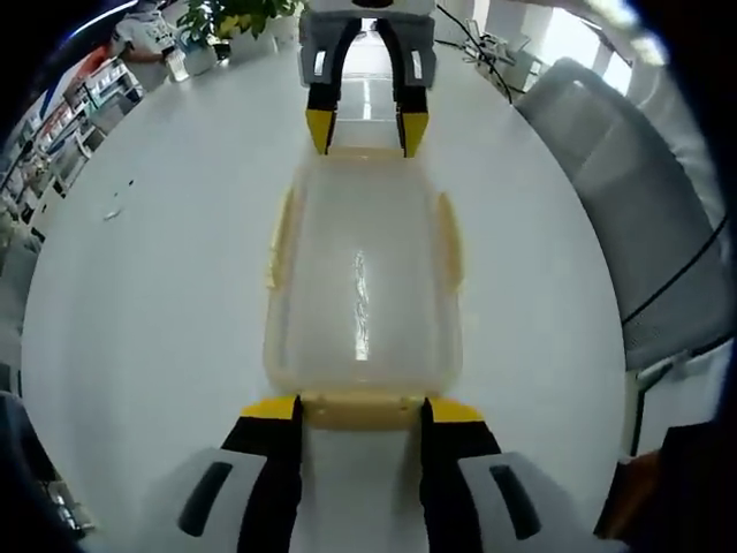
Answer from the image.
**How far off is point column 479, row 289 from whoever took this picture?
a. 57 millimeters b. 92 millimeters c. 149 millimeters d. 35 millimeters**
c

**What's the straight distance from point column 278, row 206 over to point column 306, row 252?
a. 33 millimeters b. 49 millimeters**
b

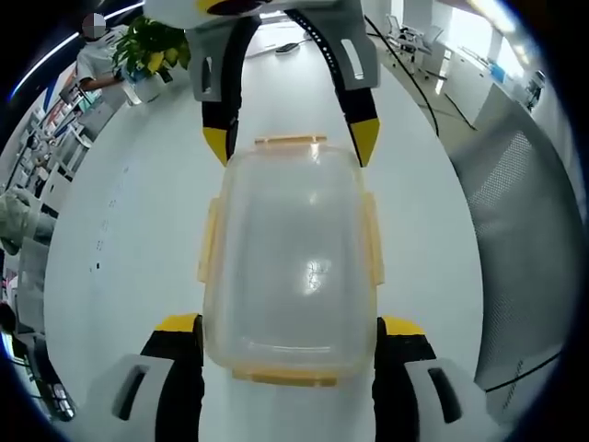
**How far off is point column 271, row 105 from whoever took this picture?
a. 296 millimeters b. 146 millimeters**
a

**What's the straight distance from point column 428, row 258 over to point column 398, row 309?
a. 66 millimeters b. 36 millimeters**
a

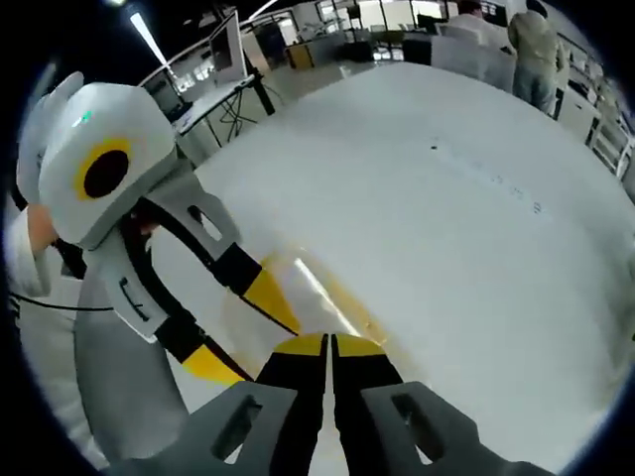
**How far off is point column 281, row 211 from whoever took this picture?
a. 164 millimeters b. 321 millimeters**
b

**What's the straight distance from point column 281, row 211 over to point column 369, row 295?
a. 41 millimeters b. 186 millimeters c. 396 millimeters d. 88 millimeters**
b

